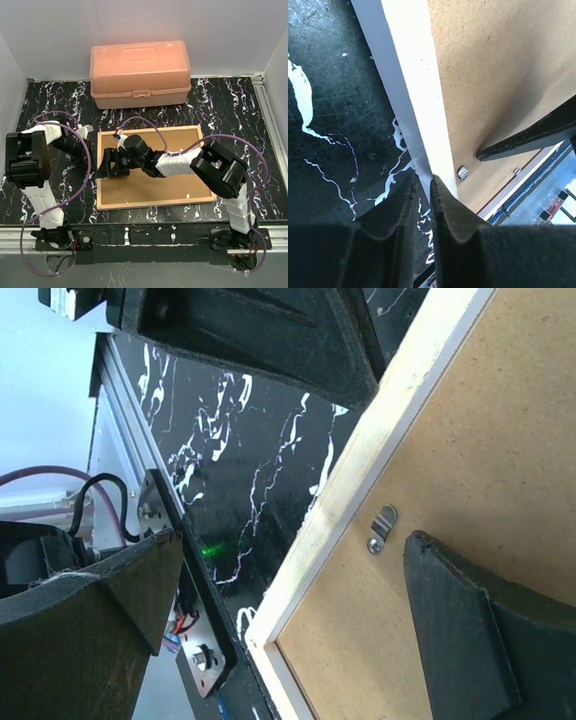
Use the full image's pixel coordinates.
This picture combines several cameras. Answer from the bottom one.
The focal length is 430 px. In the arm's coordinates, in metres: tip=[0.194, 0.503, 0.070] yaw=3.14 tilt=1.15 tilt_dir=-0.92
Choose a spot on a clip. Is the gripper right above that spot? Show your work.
Clip: pixel (381, 528)
Spot straight below the gripper: (366, 527)
Error right in the picture ≈ 0.009 m
Error up in the picture ≈ 0.001 m
Picture right, in the arm's axes = (cos(yaw), sin(yaw)) = (cos(3.14), sin(3.14)) = (-1.000, 0.002)
Picture up, in the arm's axes = (-sin(yaw), cos(yaw)) = (-0.002, -1.000)
Move = error right * picture right + error up * picture up = 0.009 * (-1.000, 0.002) + 0.001 * (-0.002, -1.000) = (-0.009, -0.001) m
Goal = tip + move = (0.194, 0.503) + (-0.009, -0.001) = (0.185, 0.502) m
Distance to move = sqrt((-0.009)^2 + (-0.001)^2) = 0.009 m
Lined up (within 0.02 m)? 0.009 < 0.02, so yes
